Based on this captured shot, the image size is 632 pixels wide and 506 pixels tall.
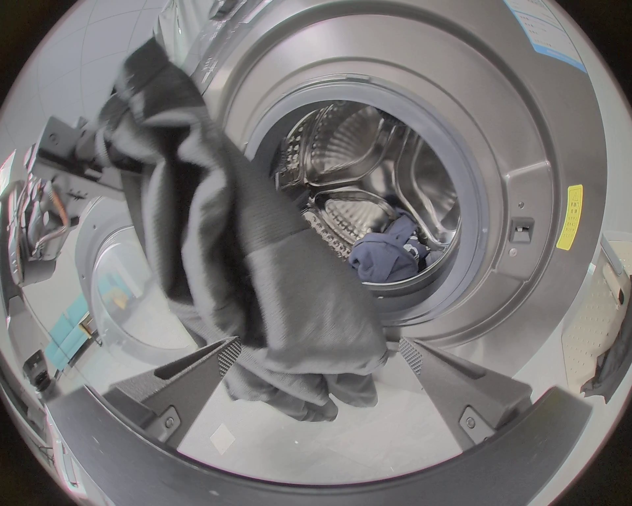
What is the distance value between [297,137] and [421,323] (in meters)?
0.507

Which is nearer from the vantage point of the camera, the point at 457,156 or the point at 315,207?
the point at 457,156

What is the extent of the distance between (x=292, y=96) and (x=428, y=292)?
0.267 meters

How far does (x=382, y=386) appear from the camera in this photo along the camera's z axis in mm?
377

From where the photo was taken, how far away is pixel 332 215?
56.5cm

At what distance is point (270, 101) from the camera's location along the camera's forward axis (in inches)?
5.66

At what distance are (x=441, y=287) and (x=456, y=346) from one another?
0.113 m

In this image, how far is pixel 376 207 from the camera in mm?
467

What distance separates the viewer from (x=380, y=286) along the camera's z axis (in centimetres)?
30.4

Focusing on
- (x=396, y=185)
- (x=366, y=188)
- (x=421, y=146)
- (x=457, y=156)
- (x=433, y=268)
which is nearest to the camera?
(x=457, y=156)

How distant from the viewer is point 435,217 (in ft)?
1.202

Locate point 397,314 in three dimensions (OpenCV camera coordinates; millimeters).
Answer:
(113, 86, 217)

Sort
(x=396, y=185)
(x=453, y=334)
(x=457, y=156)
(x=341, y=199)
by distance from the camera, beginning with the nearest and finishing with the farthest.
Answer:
(x=457, y=156), (x=453, y=334), (x=396, y=185), (x=341, y=199)

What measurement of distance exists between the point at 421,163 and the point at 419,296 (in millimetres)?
296

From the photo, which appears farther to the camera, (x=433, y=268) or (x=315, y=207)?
(x=315, y=207)

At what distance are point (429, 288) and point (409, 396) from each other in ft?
1.167

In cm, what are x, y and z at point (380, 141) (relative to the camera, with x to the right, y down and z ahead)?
(14.7, -25.3, 33.5)

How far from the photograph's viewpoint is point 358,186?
434mm

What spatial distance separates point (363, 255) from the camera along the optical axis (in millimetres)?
322

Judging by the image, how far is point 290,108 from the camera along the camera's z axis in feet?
0.434

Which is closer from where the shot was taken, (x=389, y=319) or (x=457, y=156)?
(x=457, y=156)

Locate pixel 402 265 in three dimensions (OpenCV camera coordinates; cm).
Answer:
(16.1, 2.4, 29.8)

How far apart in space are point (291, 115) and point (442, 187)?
0.366 metres
